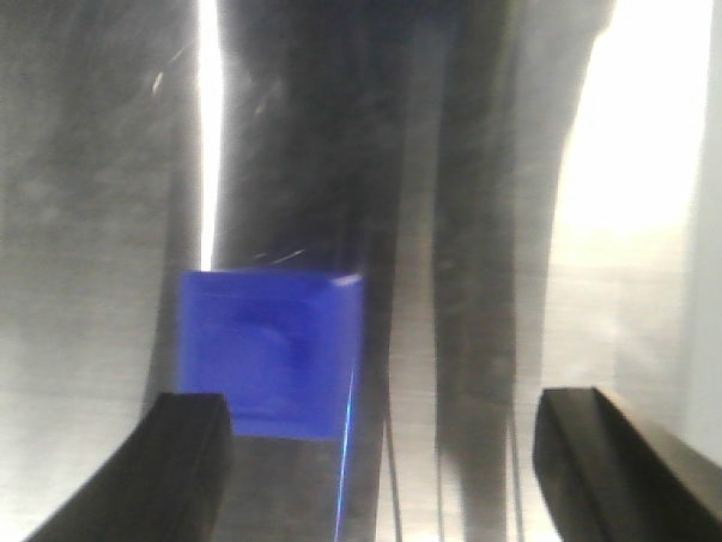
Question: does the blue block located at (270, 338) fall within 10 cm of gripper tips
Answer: yes

